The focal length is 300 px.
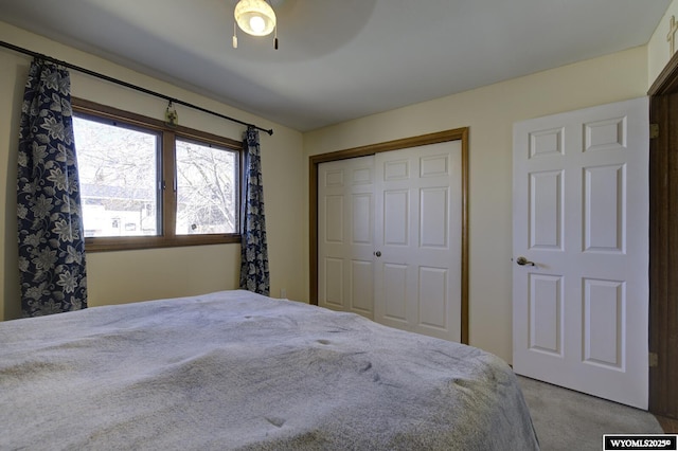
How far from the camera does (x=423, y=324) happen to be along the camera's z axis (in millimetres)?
2992

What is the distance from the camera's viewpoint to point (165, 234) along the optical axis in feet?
8.34

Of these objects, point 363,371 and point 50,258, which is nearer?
point 363,371

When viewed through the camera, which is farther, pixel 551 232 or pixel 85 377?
pixel 551 232

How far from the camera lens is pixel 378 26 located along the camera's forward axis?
72.0 inches

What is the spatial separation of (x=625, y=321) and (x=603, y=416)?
2.02 ft

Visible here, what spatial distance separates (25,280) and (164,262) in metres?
0.83

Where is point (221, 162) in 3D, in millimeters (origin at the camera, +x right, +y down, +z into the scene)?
(-1185, -638, 3057)

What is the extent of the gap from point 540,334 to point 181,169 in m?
3.25

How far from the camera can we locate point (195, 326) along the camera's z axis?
52.1 inches

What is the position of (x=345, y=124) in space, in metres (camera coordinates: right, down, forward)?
(0.08, -1.18, 3.52)

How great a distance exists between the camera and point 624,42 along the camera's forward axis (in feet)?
6.48

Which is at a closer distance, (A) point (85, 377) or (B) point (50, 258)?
(A) point (85, 377)

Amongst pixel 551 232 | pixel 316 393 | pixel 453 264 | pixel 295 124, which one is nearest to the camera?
pixel 316 393

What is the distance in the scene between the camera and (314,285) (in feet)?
12.5

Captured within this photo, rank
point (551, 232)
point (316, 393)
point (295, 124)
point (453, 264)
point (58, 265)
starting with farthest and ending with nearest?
point (295, 124) → point (453, 264) → point (551, 232) → point (58, 265) → point (316, 393)

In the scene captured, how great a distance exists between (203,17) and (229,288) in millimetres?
2267

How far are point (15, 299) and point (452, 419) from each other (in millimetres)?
2539

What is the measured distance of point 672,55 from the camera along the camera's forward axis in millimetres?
1622

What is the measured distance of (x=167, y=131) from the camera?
8.41ft

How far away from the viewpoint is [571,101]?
88.7 inches

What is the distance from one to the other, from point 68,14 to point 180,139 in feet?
3.48

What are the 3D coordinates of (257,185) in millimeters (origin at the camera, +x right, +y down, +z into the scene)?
(-843, -413, 3139)
